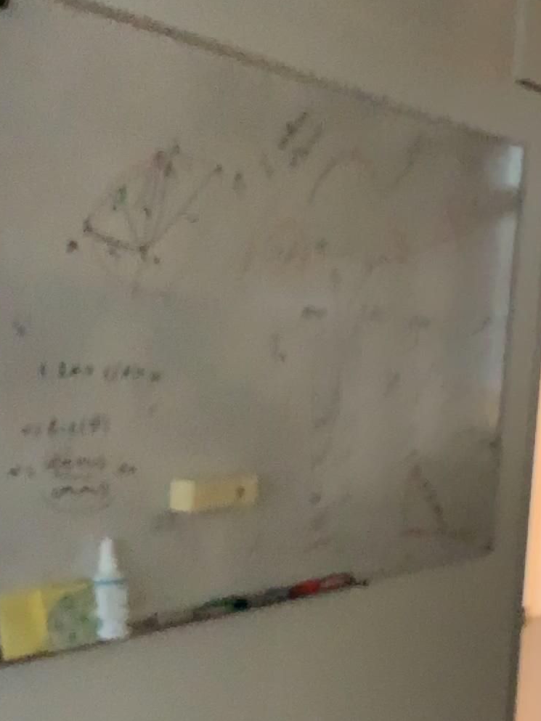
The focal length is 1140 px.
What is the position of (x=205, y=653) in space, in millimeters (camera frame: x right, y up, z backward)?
(-91, -413, -1585)

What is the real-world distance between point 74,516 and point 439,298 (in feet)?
2.79

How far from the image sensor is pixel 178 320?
148 centimetres

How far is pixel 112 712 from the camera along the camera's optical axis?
1.45m

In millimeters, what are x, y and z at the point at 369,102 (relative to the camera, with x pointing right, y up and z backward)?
(148, 391, -1787)

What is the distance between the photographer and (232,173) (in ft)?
5.08

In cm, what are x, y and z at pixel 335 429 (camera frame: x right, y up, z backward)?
(10, -11, -175)

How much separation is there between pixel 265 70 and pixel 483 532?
3.28ft

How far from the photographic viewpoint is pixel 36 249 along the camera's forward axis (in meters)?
1.29

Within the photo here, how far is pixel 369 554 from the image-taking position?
1849 mm

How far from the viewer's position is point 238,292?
157 centimetres

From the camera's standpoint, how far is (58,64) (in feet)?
4.29

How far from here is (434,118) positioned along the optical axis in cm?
194

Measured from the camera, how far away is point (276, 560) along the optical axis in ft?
5.48
